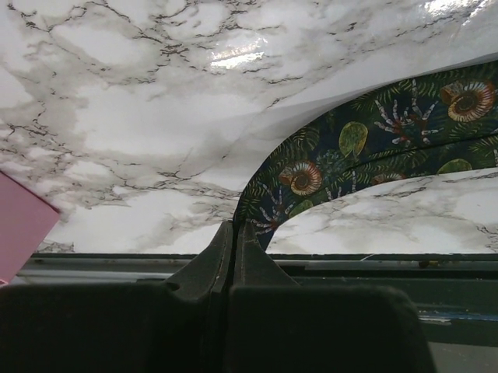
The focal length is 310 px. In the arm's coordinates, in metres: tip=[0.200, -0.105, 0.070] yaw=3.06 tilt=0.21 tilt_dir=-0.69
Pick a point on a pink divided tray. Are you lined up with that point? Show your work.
Pink divided tray: pixel (28, 219)
Where the gripper would land: (244, 203)
Gap right in the image ~ -0.198 m
Gap up in the image ~ -0.079 m
Image right, in the arm's axes = (cos(yaw), sin(yaw)) = (cos(3.06), sin(3.06)) = (-0.997, 0.082)
Image up, in the arm's axes = (-sin(yaw), cos(yaw)) = (-0.082, -0.997)
Move = gap right * image right + gap up * image up = -0.198 * (-0.997, 0.082) + (-0.079) * (-0.082, -0.997) = (0.204, 0.063) m
Target = tip + move = (0.200, -0.105) + (0.204, 0.063) = (0.404, -0.042) m
Length of the move = sqrt(0.204**2 + 0.063**2) = 0.214 m
Lined up (within 0.02 m)? 0.214 >= 0.02, so no
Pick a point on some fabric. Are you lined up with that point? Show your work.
Fabric: pixel (428, 124)
Where the gripper would land: (244, 203)
Gap right in the image ~ 0.086 m
Gap up in the image ~ 0.036 m
Image right, in the arm's axes = (cos(yaw), sin(yaw)) = (cos(3.06), sin(3.06)) = (-0.997, 0.082)
Image up, in the arm's axes = (-sin(yaw), cos(yaw)) = (-0.082, -0.997)
Move = gap right * image right + gap up * image up = 0.086 * (-0.997, 0.082) + 0.036 * (-0.082, -0.997) = (-0.089, -0.029) m
Target = tip + move = (0.200, -0.105) + (-0.089, -0.029) = (0.111, -0.134) m
Length of the move = sqrt((-0.089)**2 + (-0.029)**2) = 0.094 m
Lined up (within 0.02 m)? 0.094 >= 0.02, so no
